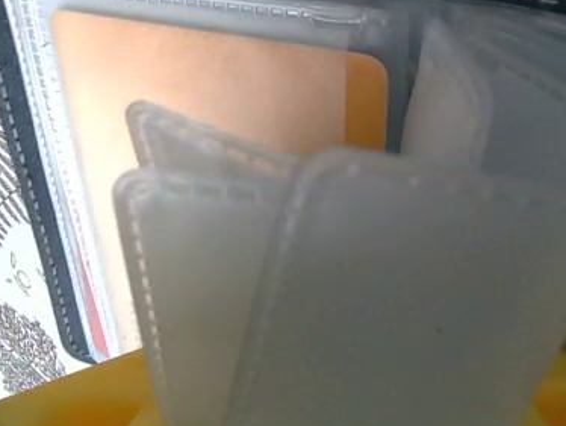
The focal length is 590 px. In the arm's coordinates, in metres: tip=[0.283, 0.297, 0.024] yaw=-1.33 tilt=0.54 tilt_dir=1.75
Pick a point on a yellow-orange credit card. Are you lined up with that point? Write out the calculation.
Yellow-orange credit card: pixel (205, 90)
Where the gripper would land: (373, 305)
Offset right in the picture ≈ -0.019 m
Offset up in the picture ≈ 0.042 m
Picture right, in the arm's axes = (cos(yaw), sin(yaw)) = (cos(-1.33), sin(-1.33)) = (0.238, -0.971)
Picture up, in the arm's axes = (-sin(yaw), cos(yaw)) = (0.971, 0.238)
Move = offset right × picture right + offset up × picture up = -0.019 × (0.238, -0.971) + 0.042 × (0.971, 0.238) = (0.036, 0.028) m
New position = tip + move = (0.283, 0.297) + (0.036, 0.028) = (0.319, 0.325) m
Distance to move = √(0.036² + 0.028²) = 0.046 m
Lined up (within 0.02 m)? 0.046 ≥ 0.02, so no
